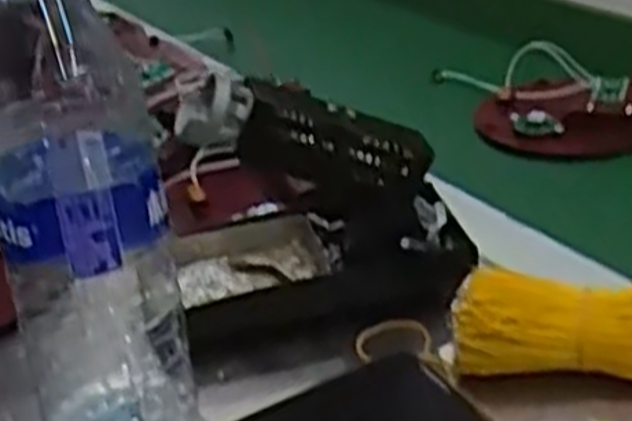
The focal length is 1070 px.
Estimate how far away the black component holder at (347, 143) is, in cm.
50.0
